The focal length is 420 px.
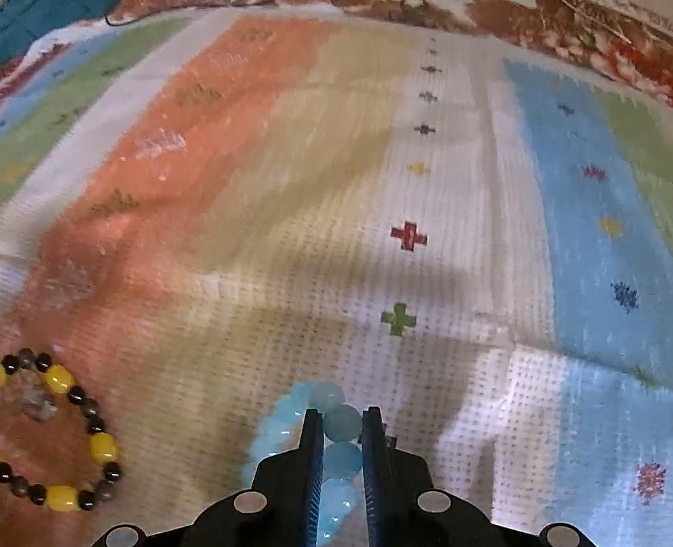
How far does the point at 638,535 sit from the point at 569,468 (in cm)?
5.6

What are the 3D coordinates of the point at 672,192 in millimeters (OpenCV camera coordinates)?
(309, -88, 288)

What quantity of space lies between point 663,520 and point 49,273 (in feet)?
1.203

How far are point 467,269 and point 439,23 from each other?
1.388ft

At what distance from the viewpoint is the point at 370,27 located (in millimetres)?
432

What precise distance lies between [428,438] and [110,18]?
735mm

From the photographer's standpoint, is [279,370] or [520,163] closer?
[279,370]

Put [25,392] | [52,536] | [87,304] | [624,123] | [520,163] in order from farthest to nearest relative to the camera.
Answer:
[624,123], [520,163], [87,304], [25,392], [52,536]

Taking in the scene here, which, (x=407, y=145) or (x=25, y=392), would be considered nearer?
(x=25, y=392)

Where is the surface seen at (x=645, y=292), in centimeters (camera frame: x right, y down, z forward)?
(19.6, 0.5, 21.2)

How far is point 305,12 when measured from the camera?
0.459 meters

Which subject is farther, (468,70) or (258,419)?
(468,70)

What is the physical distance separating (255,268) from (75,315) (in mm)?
106

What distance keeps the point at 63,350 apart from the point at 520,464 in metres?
0.230

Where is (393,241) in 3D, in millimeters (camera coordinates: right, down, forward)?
(30, -17, 222)

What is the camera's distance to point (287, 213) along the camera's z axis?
23.3 cm

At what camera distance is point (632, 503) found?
5.32 inches

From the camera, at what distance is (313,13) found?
456 millimetres

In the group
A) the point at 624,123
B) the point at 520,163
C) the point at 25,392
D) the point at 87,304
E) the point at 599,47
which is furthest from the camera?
the point at 599,47

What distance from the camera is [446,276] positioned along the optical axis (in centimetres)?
20.8

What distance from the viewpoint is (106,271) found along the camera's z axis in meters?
0.213

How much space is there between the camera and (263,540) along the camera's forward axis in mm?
65

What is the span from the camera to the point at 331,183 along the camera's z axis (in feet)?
0.822
